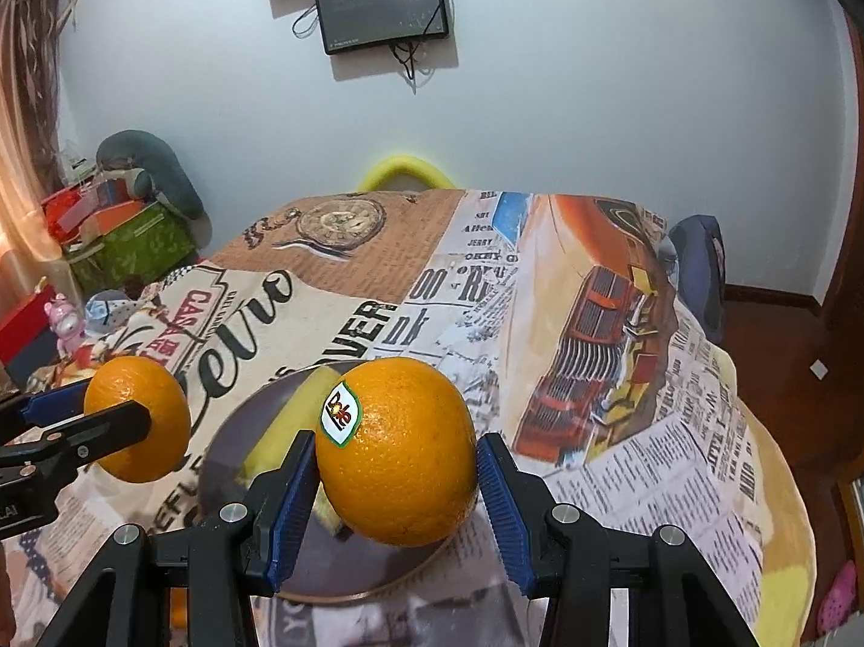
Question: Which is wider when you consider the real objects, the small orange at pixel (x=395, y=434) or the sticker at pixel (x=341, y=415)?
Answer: The small orange

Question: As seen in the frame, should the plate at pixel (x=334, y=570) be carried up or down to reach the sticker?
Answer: Up

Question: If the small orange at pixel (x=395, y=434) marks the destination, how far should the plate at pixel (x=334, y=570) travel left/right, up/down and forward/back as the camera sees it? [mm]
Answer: 36 mm right, 108 mm up and 96 mm back

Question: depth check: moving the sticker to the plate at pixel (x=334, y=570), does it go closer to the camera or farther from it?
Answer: Farther

